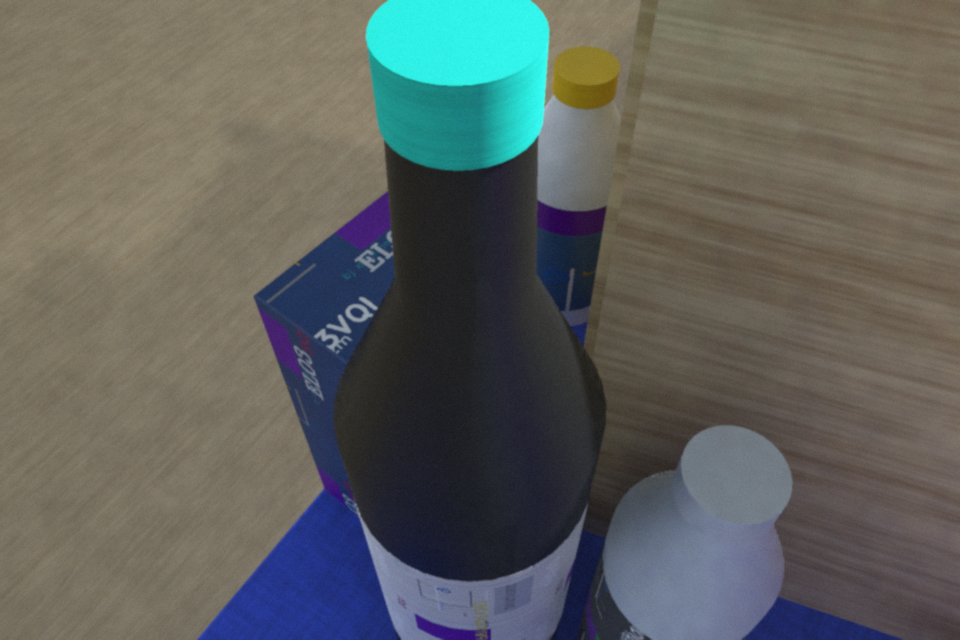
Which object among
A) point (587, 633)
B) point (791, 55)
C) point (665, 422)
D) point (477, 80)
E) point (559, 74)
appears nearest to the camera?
point (477, 80)

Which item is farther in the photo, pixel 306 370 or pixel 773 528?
pixel 306 370

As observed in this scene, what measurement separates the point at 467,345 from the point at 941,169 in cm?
11.5

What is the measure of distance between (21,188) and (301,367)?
1765 mm

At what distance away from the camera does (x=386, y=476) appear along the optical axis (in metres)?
0.20

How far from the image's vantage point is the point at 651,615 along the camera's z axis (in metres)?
0.25

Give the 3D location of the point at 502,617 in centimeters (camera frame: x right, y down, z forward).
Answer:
(0.7, 9.6, 25.6)

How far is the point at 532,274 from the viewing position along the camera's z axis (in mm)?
169

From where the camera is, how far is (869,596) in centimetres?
34.0

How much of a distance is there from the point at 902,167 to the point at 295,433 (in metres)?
1.28

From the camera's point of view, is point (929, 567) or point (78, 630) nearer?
point (929, 567)

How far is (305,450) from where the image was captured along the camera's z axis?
53.13 inches

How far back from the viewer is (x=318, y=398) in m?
0.31

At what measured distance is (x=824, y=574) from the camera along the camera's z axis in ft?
1.11

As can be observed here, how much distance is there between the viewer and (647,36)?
18.4 cm

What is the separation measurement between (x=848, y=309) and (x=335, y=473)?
0.24 metres

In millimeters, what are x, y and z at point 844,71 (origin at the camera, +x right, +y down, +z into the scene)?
(78, -53, 170)
